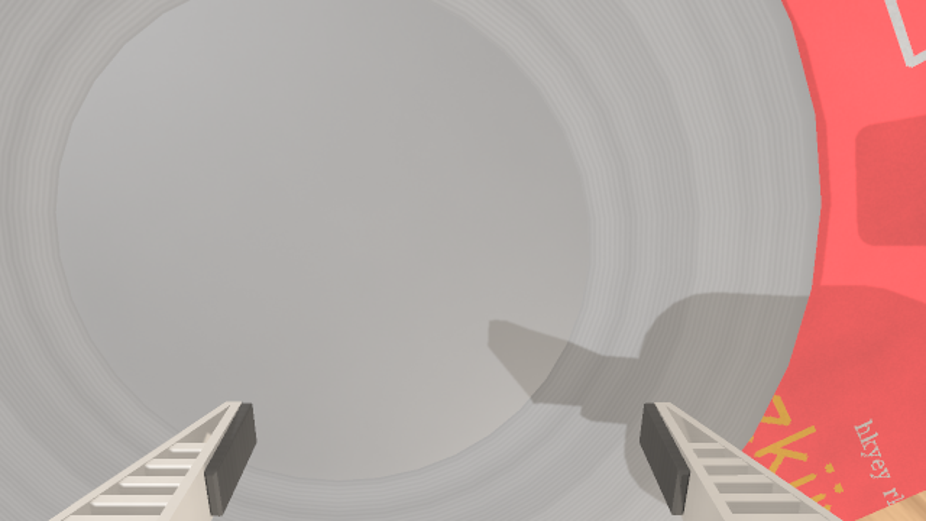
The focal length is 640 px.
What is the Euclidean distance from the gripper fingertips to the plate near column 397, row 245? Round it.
7cm
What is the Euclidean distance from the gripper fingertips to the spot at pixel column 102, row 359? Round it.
12cm
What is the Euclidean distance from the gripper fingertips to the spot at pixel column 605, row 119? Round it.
9cm
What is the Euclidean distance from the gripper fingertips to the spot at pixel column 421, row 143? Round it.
8cm
